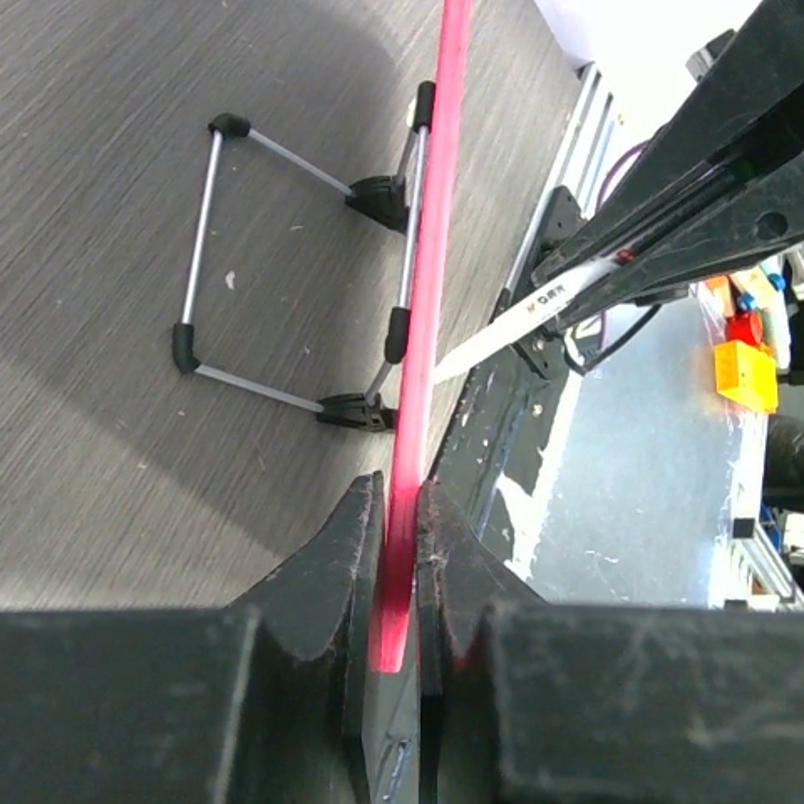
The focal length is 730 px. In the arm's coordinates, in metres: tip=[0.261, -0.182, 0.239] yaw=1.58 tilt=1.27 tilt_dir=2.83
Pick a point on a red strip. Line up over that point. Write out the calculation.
Red strip: at (414, 409)
Going straight down, the gripper lands at: (13, 545)
Gap right in the image ≈ -0.003 m
Gap up in the image ≈ 0.016 m
Image right, in the arm's axes = (cos(yaw), sin(yaw)) = (cos(1.58), sin(1.58)) = (-0.009, 1.000)
Image up, in the arm's axes = (-sin(yaw), cos(yaw)) = (-1.000, -0.009)
Move = gap right × image right + gap up × image up = -0.003 × (-0.009, 1.000) + 0.016 × (-1.000, -0.009) = (-0.016, -0.003) m
Goal = tip + move = (0.261, -0.182) + (-0.016, -0.003) = (0.245, -0.185) m
Length of the move = √((-0.016)² + (-0.003)²) = 0.016 m
Lined up before the move (within 0.02 m)? 0.016 < 0.02, so yes
